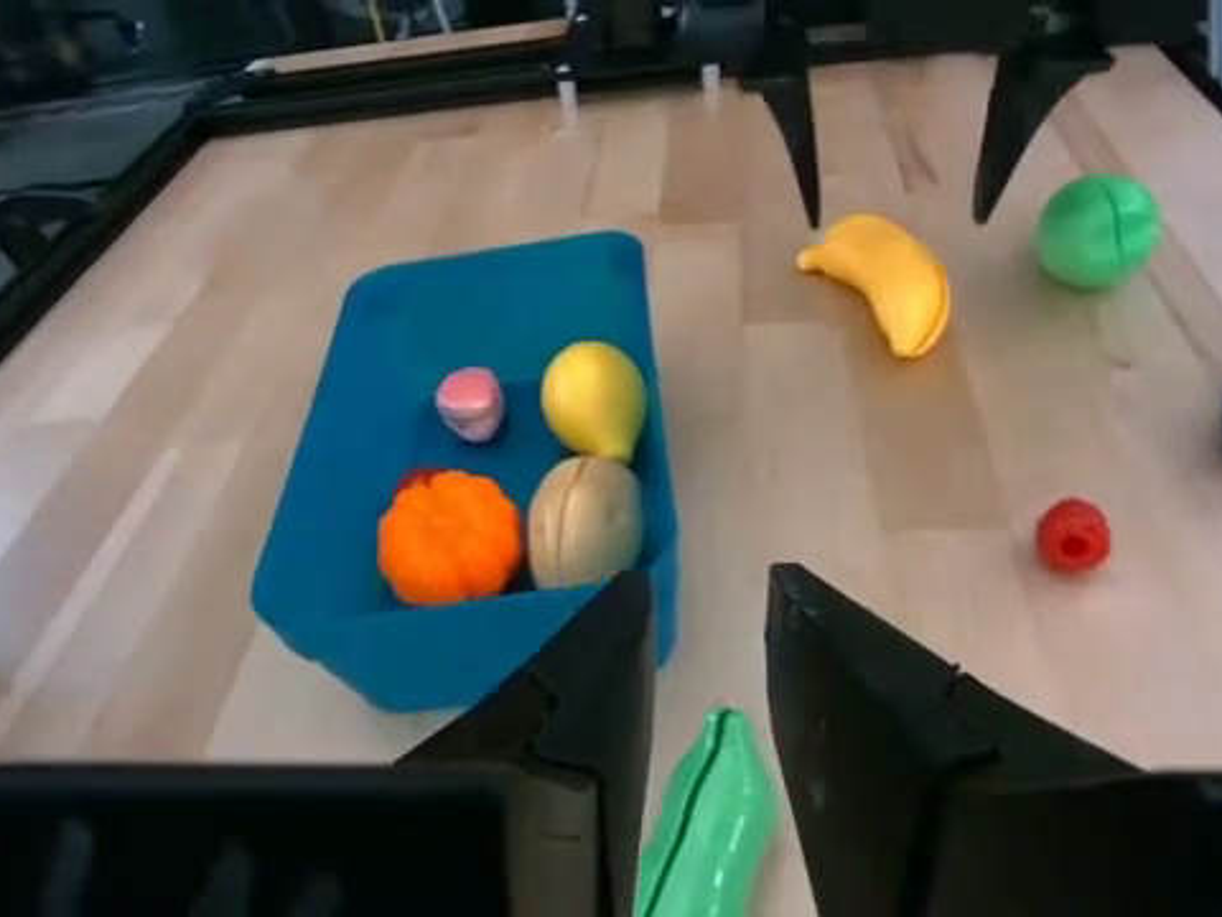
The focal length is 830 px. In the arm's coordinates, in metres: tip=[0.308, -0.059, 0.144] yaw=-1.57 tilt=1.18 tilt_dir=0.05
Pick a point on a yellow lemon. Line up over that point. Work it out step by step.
Yellow lemon: at (594, 398)
Spot straight below the gripper: below the picture
Error right in the picture ≈ -0.036 m
Error up in the picture ≈ 0.187 m
Picture right, in the arm's axes = (cos(yaw), sin(yaw)) = (cos(-1.57), sin(-1.57)) = (0.001, -1.000)
Picture up, in the arm's axes = (-sin(yaw), cos(yaw)) = (1.000, 0.001)
Move = error right * picture right + error up * picture up = -0.036 * (0.001, -1.000) + 0.187 * (1.000, 0.001) = (0.187, 0.036) m
Goal = tip + move = (0.308, -0.059) + (0.187, 0.036) = (0.495, -0.023) m
Length of the move = sqrt(0.187^2 + 0.036^2) = 0.190 m
Lined up before the move (within 0.02 m)? 0.190 >= 0.02, so no
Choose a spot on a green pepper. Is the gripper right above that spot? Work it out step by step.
Green pepper: at (703, 803)
Spot straight below the gripper: below the picture
Error right in the picture ≈ -0.004 m
Error up in the picture ≈ 0.030 m
Picture right, in the arm's axes = (cos(yaw), sin(yaw)) = (cos(-1.57), sin(-1.57)) = (0.001, -1.000)
Picture up, in the arm's axes = (-sin(yaw), cos(yaw)) = (1.000, 0.001)
Move = error right * picture right + error up * picture up = -0.004 * (0.001, -1.000) + 0.030 * (1.000, 0.001) = (0.030, 0.004) m
Goal = tip + move = (0.308, -0.059) + (0.030, 0.004) = (0.338, -0.055) m
Length of the move = sqrt(0.030^2 + 0.004^2) = 0.030 m
Lined up (within 0.02 m)? 0.030 >= 0.02, so no
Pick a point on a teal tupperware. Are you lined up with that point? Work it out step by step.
Teal tupperware: at (357, 551)
Spot straight below the gripper: below the picture
Error right in the picture ≈ -0.127 m
Error up in the picture ≈ 0.137 m
Picture right, in the arm's axes = (cos(yaw), sin(yaw)) = (cos(-1.57), sin(-1.57)) = (0.001, -1.000)
Picture up, in the arm's axes = (-sin(yaw), cos(yaw)) = (1.000, 0.001)
Move = error right * picture right + error up * picture up = -0.127 * (0.001, -1.000) + 0.137 * (1.000, 0.001) = (0.137, 0.127) m
Goal = tip + move = (0.308, -0.059) + (0.137, 0.127) = (0.445, 0.068) m
Length of the move = sqrt(0.137^2 + 0.127^2) = 0.187 m
Lined up (within 0.02 m)? 0.187 >= 0.02, so no
